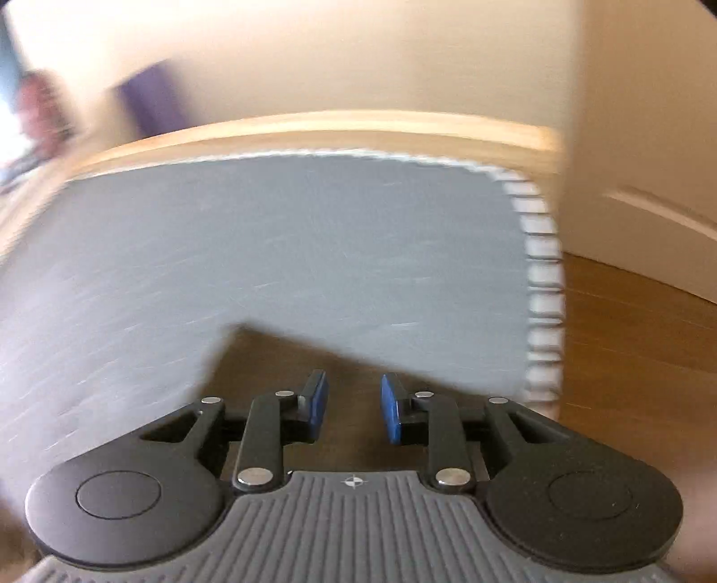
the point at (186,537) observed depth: 4.0 cm.
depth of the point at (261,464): 6.3 cm.
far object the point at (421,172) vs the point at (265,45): The point at (265,45).
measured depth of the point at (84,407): 29.1 cm.
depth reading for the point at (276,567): 3.8 cm.
